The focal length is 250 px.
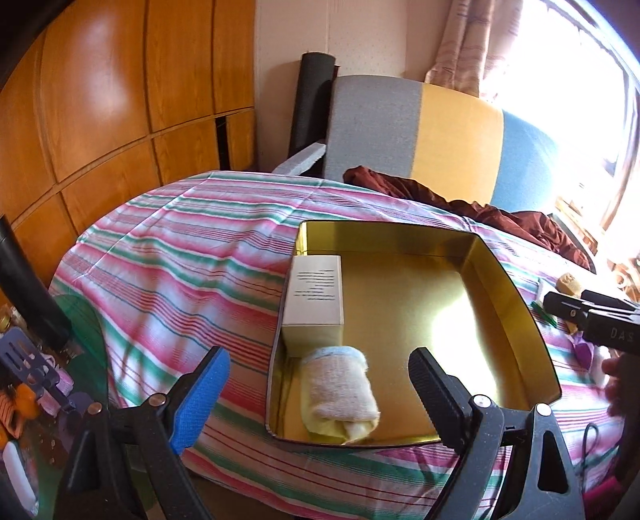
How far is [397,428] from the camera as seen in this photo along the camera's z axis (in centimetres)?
18.3

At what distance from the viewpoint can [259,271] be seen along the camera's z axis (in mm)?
334

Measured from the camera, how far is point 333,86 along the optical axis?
83.9 cm

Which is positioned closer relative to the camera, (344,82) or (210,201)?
(210,201)

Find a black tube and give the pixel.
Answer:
(28, 288)

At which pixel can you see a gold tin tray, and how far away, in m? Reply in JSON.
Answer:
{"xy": [440, 316], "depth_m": 0.276}

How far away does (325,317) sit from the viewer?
0.674ft

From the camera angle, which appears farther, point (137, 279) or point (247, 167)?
point (247, 167)

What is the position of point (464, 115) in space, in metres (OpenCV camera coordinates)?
(0.610, -0.683, 0.717)

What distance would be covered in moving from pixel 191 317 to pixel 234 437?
155 mm

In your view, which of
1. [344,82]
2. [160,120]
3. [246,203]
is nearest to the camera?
[246,203]

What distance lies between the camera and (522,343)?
212mm

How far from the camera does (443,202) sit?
53.7 centimetres

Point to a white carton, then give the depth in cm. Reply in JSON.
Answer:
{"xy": [316, 292], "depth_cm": 22.8}

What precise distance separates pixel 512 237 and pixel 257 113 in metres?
1.406

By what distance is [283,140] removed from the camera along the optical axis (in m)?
1.254

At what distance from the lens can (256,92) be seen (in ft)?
3.565

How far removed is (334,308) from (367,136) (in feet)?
3.108

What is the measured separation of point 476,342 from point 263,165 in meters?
1.479

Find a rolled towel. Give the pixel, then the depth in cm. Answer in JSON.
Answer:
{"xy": [340, 392], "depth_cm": 16.4}

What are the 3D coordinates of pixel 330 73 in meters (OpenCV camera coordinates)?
(0.057, -0.993, 0.873)
